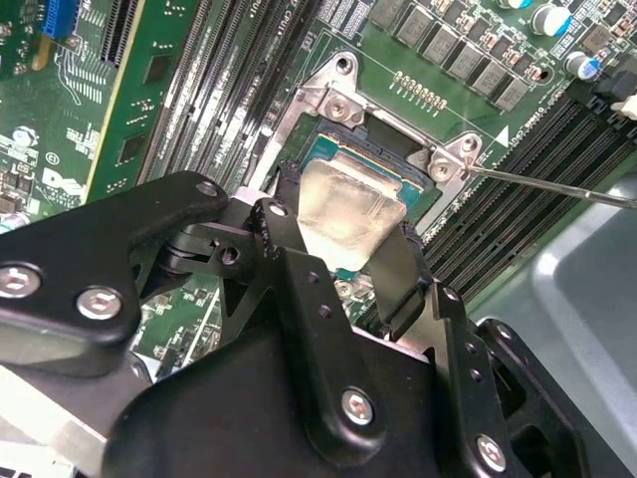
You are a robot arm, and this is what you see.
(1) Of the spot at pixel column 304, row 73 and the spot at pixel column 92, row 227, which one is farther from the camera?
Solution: spot at pixel column 304, row 73
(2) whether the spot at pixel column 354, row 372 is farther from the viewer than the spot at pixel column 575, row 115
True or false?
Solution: false
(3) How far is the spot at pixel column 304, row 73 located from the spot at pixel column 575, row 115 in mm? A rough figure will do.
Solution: 98
